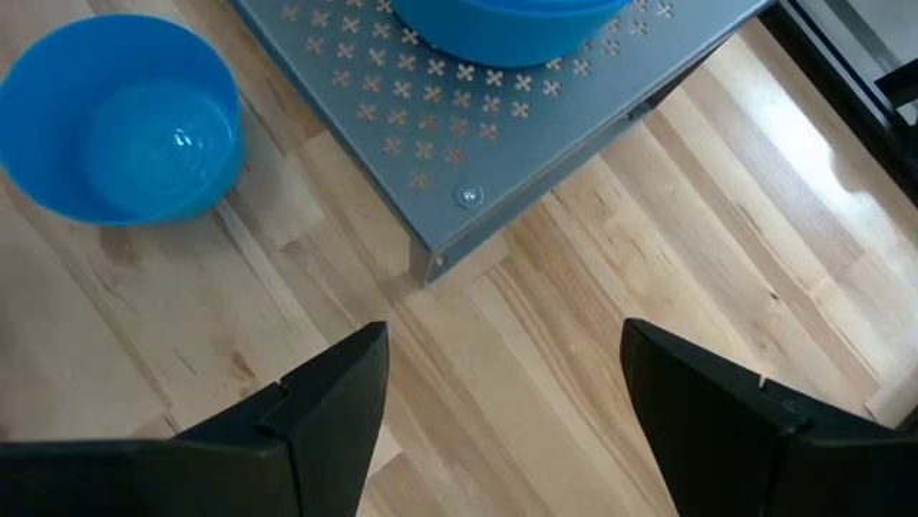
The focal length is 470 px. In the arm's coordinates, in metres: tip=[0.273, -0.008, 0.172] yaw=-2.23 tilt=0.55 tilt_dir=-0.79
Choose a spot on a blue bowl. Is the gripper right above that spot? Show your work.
Blue bowl: at (122, 117)
Going straight down, the gripper lands at: (456, 347)
Offset right in the image ≈ -0.212 m
Offset up in the image ≈ 0.139 m
Image right, in the arm's axes = (cos(yaw), sin(yaw)) = (cos(-2.23), sin(-2.23)) = (-0.612, -0.790)
Image up, in the arm's axes = (-sin(yaw), cos(yaw)) = (0.790, -0.612)
Move = offset right * image right + offset up * image up = -0.212 * (-0.612, -0.790) + 0.139 * (0.790, -0.612) = (0.240, 0.082) m
Target = tip + move = (0.273, -0.008) + (0.240, 0.082) = (0.513, 0.074) m
Length of the move = sqrt(0.240^2 + 0.082^2) = 0.254 m
Lined up (within 0.02 m)? 0.254 >= 0.02, so no
